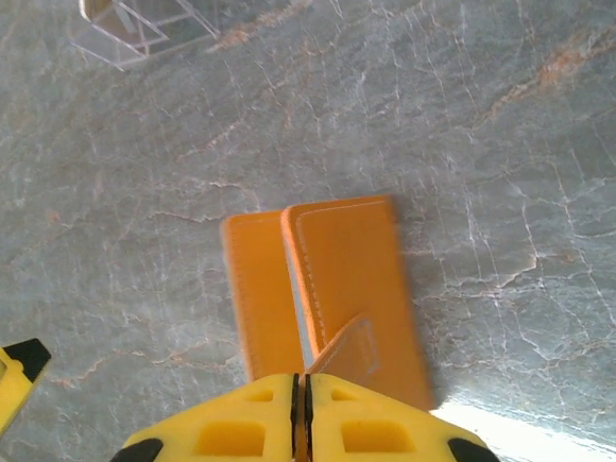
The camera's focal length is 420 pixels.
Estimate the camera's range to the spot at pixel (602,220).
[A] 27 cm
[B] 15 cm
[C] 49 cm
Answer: [B]
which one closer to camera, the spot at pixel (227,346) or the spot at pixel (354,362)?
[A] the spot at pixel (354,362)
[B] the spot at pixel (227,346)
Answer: [A]
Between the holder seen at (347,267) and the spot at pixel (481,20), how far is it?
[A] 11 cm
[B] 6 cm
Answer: [A]
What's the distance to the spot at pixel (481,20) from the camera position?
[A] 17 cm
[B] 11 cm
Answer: [A]
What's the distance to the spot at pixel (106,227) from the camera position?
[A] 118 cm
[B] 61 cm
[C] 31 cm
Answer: [C]
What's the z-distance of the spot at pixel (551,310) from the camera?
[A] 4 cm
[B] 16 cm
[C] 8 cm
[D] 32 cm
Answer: [B]
